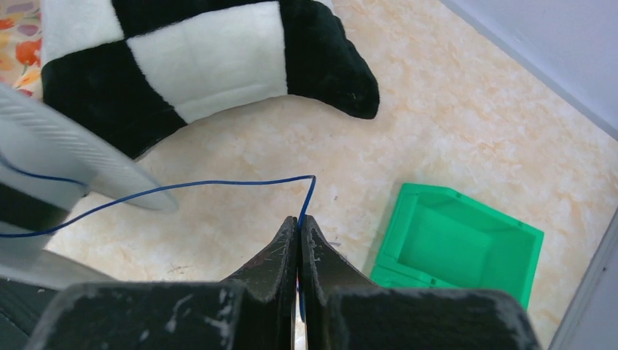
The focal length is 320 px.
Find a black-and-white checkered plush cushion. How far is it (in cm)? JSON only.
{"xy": [155, 62], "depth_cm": 32.5}
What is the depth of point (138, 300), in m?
0.032
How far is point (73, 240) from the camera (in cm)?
40.0
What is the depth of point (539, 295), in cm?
46.8
